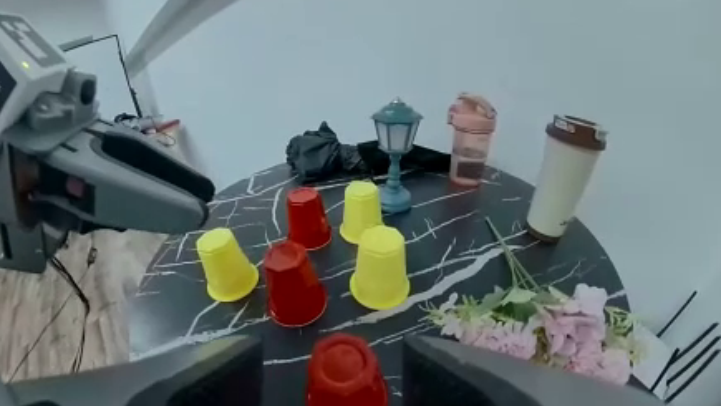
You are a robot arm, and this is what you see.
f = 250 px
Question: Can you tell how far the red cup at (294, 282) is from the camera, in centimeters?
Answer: I'd say 25.0 cm.

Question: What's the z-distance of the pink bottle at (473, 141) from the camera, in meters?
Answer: I'd say 0.449 m.

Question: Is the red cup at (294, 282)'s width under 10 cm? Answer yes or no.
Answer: Yes.

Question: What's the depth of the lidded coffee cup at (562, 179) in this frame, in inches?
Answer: Its depth is about 11.0 in.

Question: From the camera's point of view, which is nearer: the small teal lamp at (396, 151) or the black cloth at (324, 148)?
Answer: The small teal lamp is nearer.

